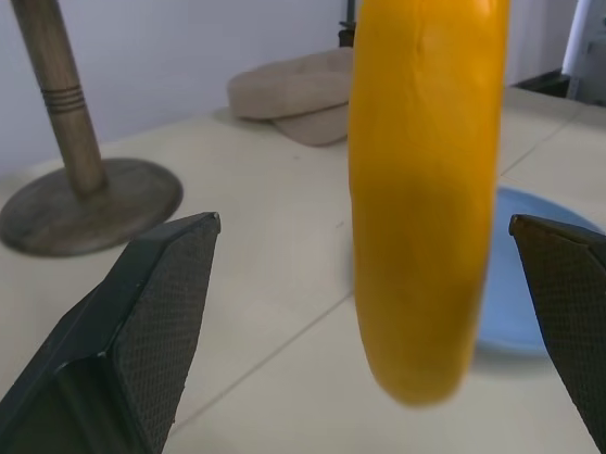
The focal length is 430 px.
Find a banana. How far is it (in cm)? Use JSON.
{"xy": [429, 150], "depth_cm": 7.7}
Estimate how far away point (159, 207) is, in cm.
39.1
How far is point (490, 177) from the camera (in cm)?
8.4
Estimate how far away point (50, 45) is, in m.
0.329
